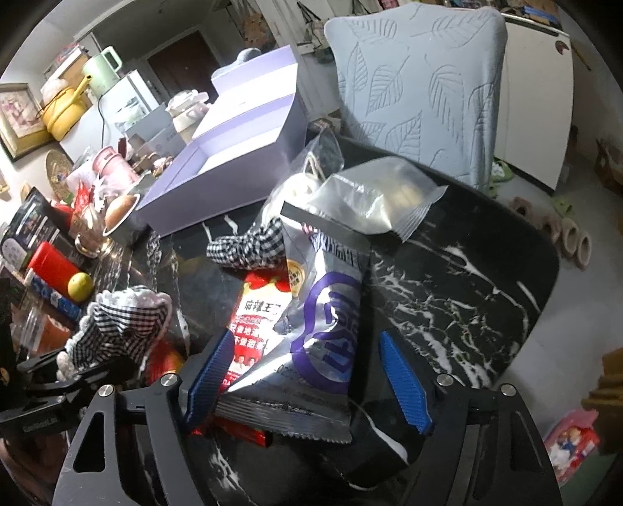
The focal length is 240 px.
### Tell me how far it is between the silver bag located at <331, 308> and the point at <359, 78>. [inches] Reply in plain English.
The vector from the silver bag located at <331, 308> to the point at <359, 78> has a length of 22.5 in.

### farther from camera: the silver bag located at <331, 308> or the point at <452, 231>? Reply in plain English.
Of the silver bag located at <331, 308> and the point at <452, 231>, the camera is farther from the point at <452, 231>.

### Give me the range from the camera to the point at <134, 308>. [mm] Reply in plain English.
The point at <134, 308> is at a depth of 120 mm.

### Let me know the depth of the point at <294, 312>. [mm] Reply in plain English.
From the lens, the point at <294, 312> is about 112 mm away.

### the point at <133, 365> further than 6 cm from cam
Yes

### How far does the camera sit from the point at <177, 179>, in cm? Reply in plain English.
Relative to the camera, the point at <177, 179> sits at a depth of 34.3 cm.

